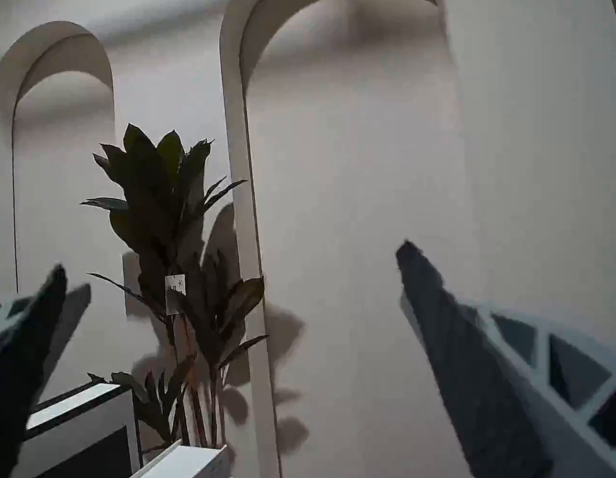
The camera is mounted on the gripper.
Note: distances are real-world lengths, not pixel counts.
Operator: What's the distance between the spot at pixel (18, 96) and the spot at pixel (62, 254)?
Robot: 0.87 m
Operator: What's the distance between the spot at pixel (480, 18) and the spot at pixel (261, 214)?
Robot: 1.02 m
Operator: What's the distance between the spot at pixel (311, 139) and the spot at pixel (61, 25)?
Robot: 1.28 m
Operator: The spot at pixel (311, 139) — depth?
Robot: 1.74 m
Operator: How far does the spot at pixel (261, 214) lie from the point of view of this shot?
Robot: 1.81 m
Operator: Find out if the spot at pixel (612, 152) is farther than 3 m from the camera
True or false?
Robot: False
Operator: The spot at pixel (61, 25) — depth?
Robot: 1.86 m
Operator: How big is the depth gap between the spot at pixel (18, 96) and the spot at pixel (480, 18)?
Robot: 0.73 m
